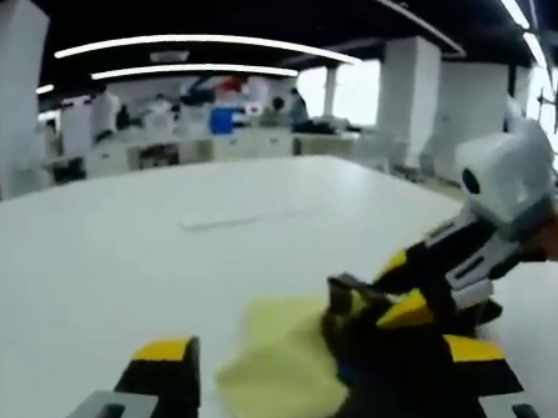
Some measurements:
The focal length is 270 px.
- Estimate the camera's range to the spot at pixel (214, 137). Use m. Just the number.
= 2.20
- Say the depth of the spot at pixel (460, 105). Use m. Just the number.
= 3.63
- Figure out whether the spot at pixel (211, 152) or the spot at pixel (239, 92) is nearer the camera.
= spot at pixel (211, 152)
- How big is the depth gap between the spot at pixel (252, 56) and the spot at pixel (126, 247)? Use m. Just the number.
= 5.30
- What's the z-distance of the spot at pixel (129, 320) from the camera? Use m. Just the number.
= 0.23
